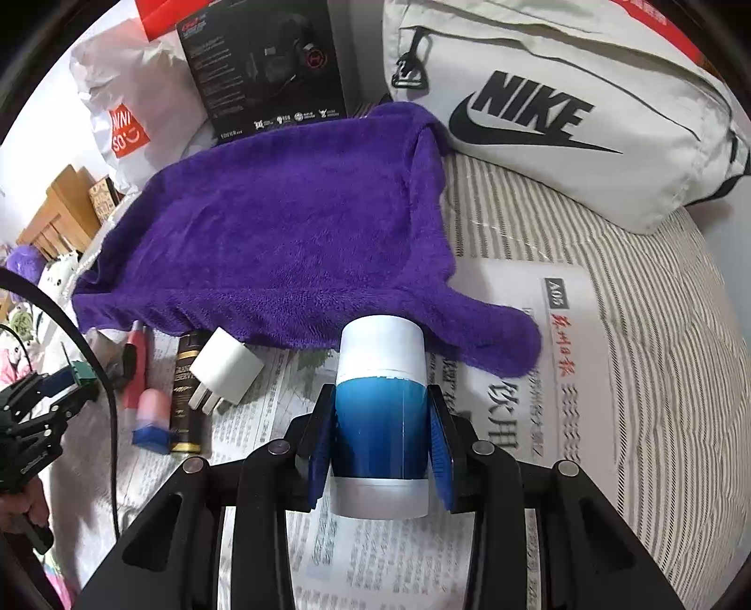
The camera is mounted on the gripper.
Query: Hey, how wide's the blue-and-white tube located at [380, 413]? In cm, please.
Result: Around 3.1 cm.
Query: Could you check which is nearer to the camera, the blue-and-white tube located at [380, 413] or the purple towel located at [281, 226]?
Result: The blue-and-white tube.
